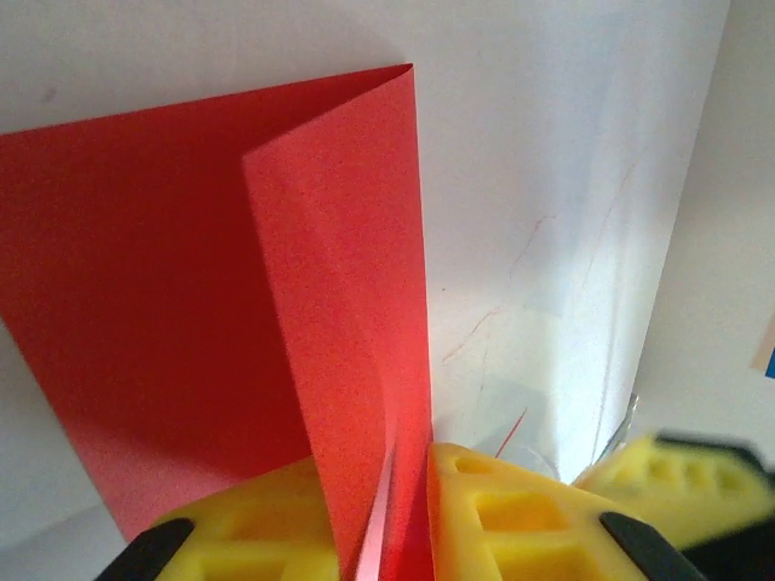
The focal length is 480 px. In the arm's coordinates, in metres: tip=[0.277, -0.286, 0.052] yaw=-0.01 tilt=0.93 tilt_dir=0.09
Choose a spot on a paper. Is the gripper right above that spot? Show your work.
Paper: pixel (183, 304)
Spot straight below the gripper: (286, 410)
Error right in the image ≈ -0.019 m
Error up in the image ≈ 0.034 m
Image right, in the arm's axes = (cos(yaw), sin(yaw)) = (cos(-0.01), sin(-0.01)) = (1.000, -0.010)
Image up, in the arm's axes = (-sin(yaw), cos(yaw)) = (0.010, 1.000)
Move = error right * image right + error up * image up = -0.019 * (1.000, -0.010) + 0.034 * (0.010, 1.000) = (-0.019, 0.034) m
Goal = tip + move = (0.277, -0.286) + (-0.019, 0.034) = (0.258, -0.252) m
Distance to move = sqrt((-0.019)^2 + 0.034^2) = 0.039 m
Lined up (within 0.02 m)? 0.039 >= 0.02, so no
